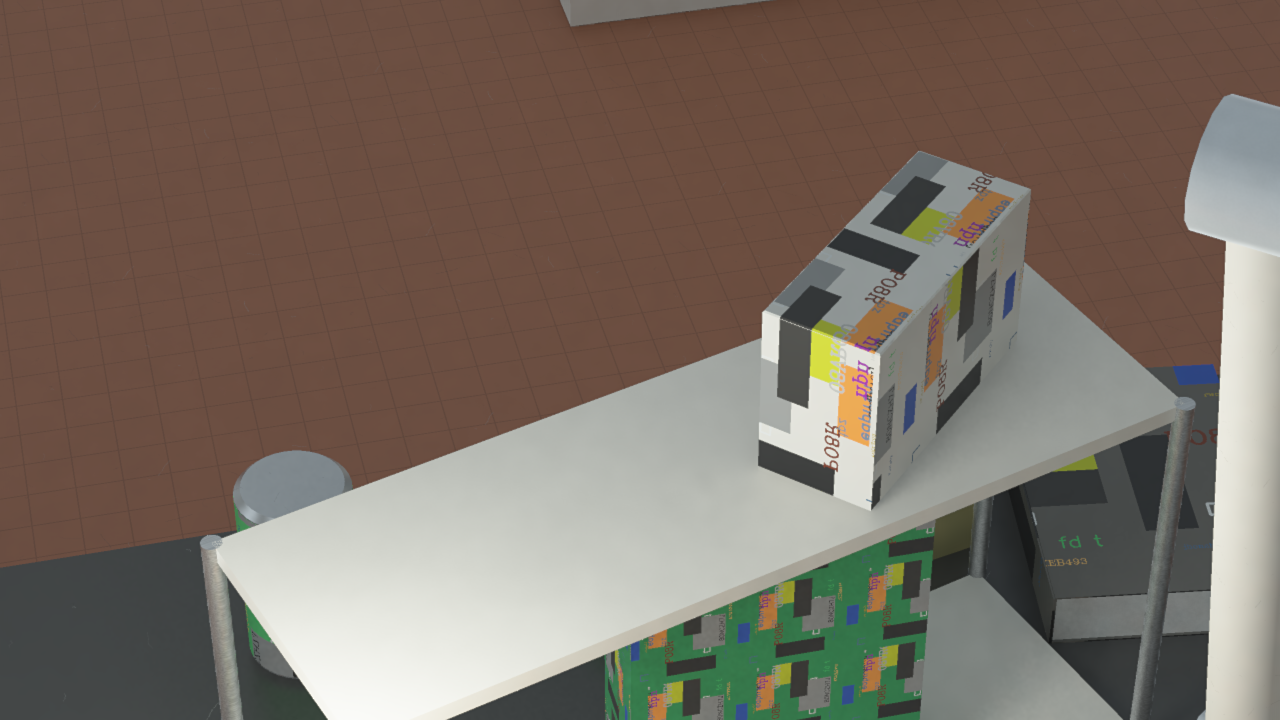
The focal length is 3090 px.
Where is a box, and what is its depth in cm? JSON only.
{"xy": [891, 328], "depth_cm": 145.8}
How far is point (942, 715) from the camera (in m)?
1.729
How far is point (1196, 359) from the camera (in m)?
3.133
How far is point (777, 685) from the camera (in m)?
1.611
